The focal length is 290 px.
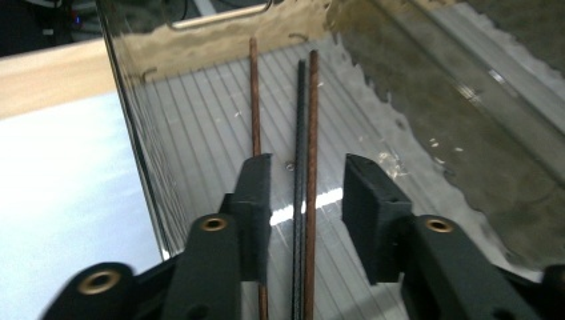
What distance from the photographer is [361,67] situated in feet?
0.687

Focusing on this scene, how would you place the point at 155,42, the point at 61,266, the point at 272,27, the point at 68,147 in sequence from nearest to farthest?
the point at 61,266
the point at 68,147
the point at 155,42
the point at 272,27

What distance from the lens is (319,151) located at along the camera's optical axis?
0.206 m

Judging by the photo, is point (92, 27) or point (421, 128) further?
point (92, 27)

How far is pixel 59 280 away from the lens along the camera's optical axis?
15.7 cm

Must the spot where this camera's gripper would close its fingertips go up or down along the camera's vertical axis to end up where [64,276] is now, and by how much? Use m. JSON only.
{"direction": "down", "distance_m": 0.057}

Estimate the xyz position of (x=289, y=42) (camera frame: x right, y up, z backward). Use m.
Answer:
(0.007, 0.107, -0.261)

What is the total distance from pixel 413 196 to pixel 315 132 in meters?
0.080

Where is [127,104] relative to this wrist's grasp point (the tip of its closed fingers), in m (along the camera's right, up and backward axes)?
(-0.078, 0.032, -0.014)

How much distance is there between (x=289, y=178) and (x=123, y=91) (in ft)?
0.360

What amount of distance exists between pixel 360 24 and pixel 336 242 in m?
0.145

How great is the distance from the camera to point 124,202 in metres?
0.180

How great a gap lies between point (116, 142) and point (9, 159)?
0.217ft

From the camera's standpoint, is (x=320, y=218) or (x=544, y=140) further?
(x=320, y=218)

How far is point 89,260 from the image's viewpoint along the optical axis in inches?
6.40

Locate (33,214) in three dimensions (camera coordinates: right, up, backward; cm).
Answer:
(-15.0, -3.3, -17.3)

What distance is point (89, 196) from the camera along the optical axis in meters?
0.181

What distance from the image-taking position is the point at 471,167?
154mm

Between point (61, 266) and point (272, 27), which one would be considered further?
point (272, 27)

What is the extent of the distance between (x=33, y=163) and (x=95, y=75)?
8.8 centimetres

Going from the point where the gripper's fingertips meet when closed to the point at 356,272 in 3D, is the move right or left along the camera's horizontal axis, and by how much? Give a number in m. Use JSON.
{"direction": "right", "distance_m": 0.033}

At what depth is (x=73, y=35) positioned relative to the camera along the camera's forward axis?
1.165m

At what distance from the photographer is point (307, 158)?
0.664 ft

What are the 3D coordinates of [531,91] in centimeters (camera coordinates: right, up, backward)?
(21.8, 6.0, -25.2)

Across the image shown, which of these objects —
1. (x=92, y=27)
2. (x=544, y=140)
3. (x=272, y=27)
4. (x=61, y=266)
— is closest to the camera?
(x=544, y=140)

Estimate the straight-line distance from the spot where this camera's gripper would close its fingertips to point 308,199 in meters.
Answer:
0.075

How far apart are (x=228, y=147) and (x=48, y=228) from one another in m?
0.117
